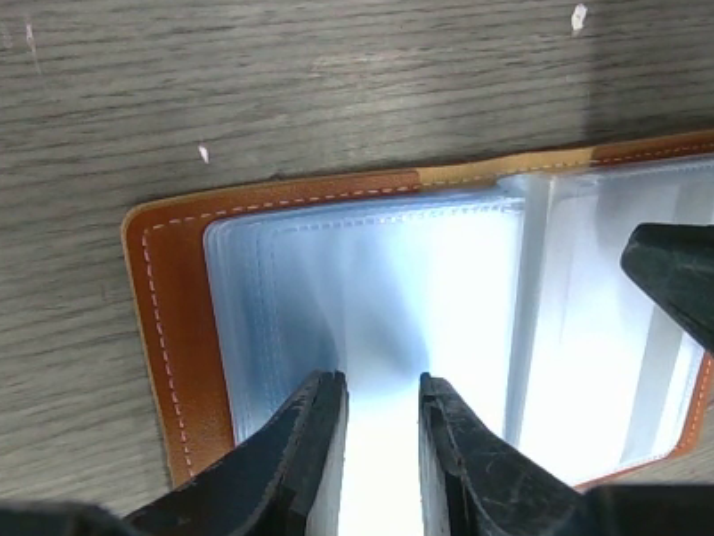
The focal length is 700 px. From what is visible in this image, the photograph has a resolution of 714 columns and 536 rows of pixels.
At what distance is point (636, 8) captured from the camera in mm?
147

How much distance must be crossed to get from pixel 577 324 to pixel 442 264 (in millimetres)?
44

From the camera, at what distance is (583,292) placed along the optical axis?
0.17 metres

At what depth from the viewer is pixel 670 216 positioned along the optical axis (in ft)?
0.55

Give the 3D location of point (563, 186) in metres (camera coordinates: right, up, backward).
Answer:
(0.045, 0.018, -0.152)

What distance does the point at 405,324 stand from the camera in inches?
5.92

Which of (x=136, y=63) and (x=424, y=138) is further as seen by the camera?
(x=424, y=138)

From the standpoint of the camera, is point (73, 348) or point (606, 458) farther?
point (606, 458)

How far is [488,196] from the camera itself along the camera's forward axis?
147 mm

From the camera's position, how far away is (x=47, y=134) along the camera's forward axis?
0.384ft

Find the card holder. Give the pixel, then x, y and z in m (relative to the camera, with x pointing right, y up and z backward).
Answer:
[408,303], at (0.011, -0.008, -0.149)

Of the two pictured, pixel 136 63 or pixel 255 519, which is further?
pixel 136 63

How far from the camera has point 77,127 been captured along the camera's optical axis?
11.8cm

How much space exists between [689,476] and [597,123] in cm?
14.2

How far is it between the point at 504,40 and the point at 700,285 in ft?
0.20

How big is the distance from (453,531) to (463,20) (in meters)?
0.10

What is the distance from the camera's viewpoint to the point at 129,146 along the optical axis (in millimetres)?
123

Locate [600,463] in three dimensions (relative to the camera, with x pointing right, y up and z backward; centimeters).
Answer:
(7.1, -5.7, -19.6)
